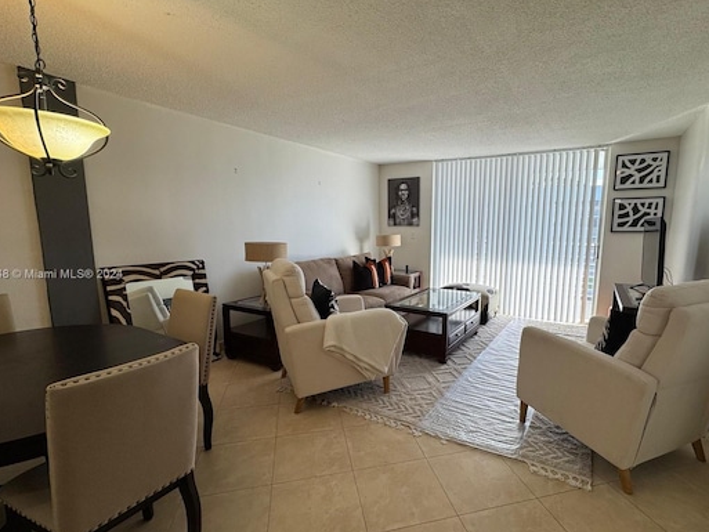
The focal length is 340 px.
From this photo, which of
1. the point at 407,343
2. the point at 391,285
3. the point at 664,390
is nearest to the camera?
the point at 664,390

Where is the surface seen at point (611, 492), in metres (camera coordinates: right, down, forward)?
(1.30, 1.15, 1.58)

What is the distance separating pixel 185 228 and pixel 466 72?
9.24ft

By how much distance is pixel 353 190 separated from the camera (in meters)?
5.55

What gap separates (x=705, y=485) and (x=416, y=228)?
463 centimetres

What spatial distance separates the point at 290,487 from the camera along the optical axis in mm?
1788

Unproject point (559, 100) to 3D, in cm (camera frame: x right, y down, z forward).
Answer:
(164, -132, 261)

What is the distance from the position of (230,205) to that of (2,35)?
1911 mm

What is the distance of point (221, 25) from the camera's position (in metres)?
1.84

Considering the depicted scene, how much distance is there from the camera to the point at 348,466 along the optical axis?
190 cm

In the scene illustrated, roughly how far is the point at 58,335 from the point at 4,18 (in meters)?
1.62

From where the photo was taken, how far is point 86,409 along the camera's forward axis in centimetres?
106

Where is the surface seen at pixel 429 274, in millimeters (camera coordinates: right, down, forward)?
(1295, 147, 5702)

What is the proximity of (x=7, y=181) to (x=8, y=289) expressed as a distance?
726 mm

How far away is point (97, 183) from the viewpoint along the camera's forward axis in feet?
9.64

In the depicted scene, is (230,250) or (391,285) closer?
(230,250)

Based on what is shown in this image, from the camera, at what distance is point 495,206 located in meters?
5.00

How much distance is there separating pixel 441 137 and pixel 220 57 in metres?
2.49

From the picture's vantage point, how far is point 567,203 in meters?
4.38

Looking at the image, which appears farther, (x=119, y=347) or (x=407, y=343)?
(x=407, y=343)

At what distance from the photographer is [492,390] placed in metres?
2.65

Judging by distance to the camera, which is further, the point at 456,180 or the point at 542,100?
the point at 456,180

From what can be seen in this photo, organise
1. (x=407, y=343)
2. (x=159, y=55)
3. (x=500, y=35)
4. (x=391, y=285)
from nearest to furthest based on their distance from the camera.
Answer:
(x=500, y=35) < (x=159, y=55) < (x=407, y=343) < (x=391, y=285)
